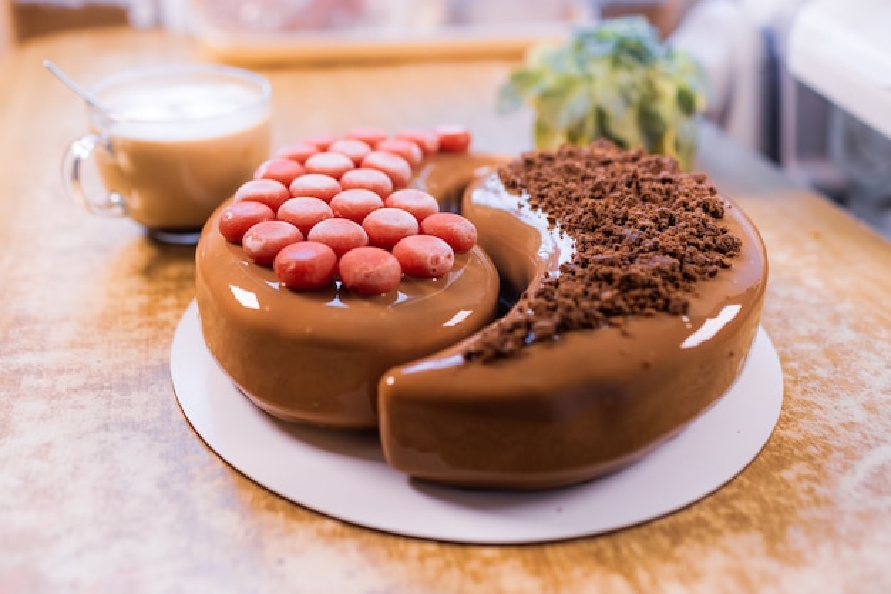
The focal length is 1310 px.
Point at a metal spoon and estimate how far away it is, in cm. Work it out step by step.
Location: (76, 87)
Edges: (43, 61), (110, 111)
Span in the image = sqrt((110 - 43)**2 + (111 - 61)**2) = 84 px
Real span ~ 4.3 cm
Depth = focal length * real span / span in the image = 1310 * 4.3 / 84 = 67.1 cm
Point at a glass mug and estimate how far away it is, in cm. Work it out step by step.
Location: (171, 144)
Edges: (70, 195), (271, 94)
Span in the image = sqrt((271 - 70)**2 + (195 - 94)**2) = 225 px
Real span ~ 11.8 cm
Depth = focal length * real span / span in the image = 1310 * 11.8 / 225 = 68.7 cm
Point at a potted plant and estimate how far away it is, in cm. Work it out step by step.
Location: (611, 90)
Edges: (508, 79), (703, 100)
Span in the image = sqrt((703 - 508)**2 + (100 - 79)**2) = 196 px
Real span ~ 11.8 cm
Depth = focal length * real span / span in the image = 1310 * 11.8 / 196 = 78.9 cm
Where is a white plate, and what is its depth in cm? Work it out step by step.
Location: (470, 512)
Edges: (192, 426), (739, 469)
Span in the image = sqrt((739 - 192)**2 + (469 - 426)**2) = 549 px
Real span ~ 22.0 cm
Depth = focal length * real span / span in the image = 1310 * 22.0 / 549 = 52.5 cm
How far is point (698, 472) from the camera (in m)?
0.527
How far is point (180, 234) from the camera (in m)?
0.713
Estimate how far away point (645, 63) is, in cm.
79.0
